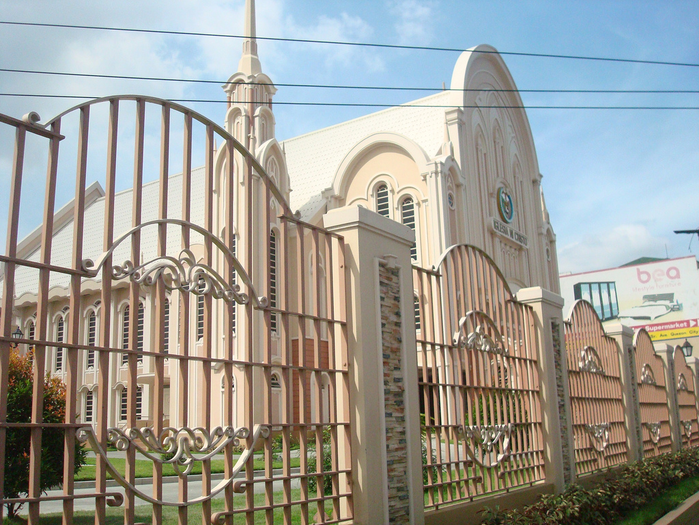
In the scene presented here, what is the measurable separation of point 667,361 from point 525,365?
410 inches

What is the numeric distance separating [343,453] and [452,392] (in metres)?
2.08

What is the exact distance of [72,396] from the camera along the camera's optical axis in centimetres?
398

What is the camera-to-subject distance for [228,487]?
4734mm

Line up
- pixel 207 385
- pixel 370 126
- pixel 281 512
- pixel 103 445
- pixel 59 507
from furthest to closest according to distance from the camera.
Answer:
pixel 370 126, pixel 59 507, pixel 281 512, pixel 207 385, pixel 103 445

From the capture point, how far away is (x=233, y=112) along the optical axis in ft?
77.2

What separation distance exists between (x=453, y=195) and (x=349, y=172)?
14.3 ft

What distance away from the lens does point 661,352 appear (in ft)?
59.5

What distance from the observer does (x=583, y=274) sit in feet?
201

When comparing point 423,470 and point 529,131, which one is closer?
point 423,470

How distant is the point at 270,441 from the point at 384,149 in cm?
2190

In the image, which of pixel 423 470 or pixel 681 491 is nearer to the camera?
pixel 423 470

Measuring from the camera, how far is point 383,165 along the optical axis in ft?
86.4

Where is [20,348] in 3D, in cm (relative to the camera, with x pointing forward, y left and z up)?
(2039, 995, -261)

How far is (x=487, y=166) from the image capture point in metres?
29.0

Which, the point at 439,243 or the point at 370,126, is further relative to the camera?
the point at 370,126

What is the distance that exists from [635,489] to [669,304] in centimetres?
5051

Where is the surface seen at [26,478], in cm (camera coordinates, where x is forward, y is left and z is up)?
(756, 363, -242)

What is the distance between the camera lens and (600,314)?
195ft

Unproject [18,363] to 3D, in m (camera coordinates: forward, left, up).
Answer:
(9.00, 4.43, -1.35)

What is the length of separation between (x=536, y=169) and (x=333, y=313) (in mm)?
30059

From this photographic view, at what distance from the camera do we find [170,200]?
94.7 feet

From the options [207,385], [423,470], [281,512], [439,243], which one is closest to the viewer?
[207,385]
